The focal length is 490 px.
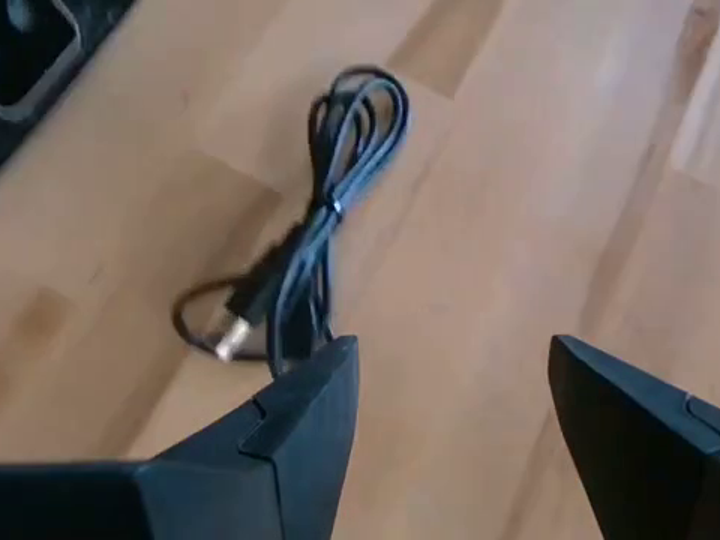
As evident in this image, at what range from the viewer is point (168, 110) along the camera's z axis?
201 mm

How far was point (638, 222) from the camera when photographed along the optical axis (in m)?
0.189

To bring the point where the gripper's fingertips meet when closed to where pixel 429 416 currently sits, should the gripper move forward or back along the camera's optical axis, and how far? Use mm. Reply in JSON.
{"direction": "forward", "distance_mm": 66}

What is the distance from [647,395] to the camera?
0.070 meters

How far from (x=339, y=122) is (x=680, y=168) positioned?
0.145 m

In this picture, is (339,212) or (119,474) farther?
(339,212)

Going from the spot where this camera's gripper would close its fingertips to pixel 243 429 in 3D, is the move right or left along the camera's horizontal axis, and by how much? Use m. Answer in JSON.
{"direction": "left", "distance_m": 0.038}

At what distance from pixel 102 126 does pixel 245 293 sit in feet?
0.318

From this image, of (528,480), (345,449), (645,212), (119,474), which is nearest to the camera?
(119,474)

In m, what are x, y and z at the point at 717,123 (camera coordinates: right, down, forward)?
(0.159, -0.065, 0.198)

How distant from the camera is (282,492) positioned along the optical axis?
0.062 metres

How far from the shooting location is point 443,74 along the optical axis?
204 mm

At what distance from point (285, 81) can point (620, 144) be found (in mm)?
143

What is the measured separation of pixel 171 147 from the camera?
0.197 metres

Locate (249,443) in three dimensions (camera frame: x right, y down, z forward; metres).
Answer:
(-0.014, 0.022, 0.063)

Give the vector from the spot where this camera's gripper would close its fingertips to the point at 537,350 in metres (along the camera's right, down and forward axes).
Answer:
(0.044, 0.012, 0.071)

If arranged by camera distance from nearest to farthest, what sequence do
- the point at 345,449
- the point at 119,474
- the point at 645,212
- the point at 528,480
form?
the point at 119,474
the point at 345,449
the point at 528,480
the point at 645,212

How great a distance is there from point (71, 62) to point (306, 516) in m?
0.197

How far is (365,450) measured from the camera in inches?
6.75

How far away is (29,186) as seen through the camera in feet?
0.638

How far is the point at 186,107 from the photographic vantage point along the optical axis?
0.659ft

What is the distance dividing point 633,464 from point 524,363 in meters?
0.111

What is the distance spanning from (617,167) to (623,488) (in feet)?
0.524

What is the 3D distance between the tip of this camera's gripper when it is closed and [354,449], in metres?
0.082

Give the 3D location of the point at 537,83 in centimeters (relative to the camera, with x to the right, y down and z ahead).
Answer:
(7.7, -8.1, 20.3)

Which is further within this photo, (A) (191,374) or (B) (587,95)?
(B) (587,95)
